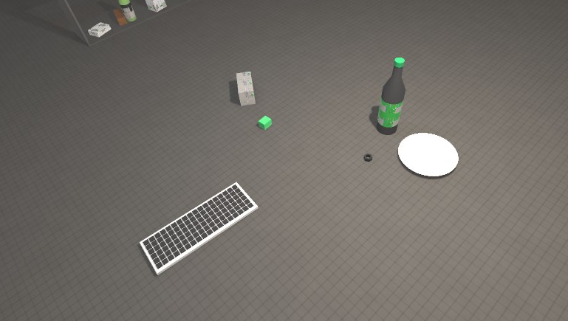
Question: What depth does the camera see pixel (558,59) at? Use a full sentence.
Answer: The range from the camera to pixel (558,59) is 1.58 meters.

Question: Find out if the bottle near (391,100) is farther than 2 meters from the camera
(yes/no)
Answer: No.

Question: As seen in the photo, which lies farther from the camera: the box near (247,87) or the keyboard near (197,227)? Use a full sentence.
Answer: In terms of distance to the camera, between the box near (247,87) and the keyboard near (197,227) the larger belongs to the box.

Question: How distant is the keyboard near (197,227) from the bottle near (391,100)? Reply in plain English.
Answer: Straight-line distance, the bottle near (391,100) to the keyboard near (197,227): 0.76 meters.

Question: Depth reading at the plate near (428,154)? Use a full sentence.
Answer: From the lens, the plate near (428,154) is about 1.29 meters away.

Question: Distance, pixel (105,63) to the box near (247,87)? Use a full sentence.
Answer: From pixel (105,63) to the box near (247,87) it is 0.81 meters.

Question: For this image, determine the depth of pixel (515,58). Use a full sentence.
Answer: The distance from the camera to pixel (515,58) comes out to 1.60 meters.

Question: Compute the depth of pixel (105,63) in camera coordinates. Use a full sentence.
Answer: Looking through the camera, pixel (105,63) is about 1.81 meters away.

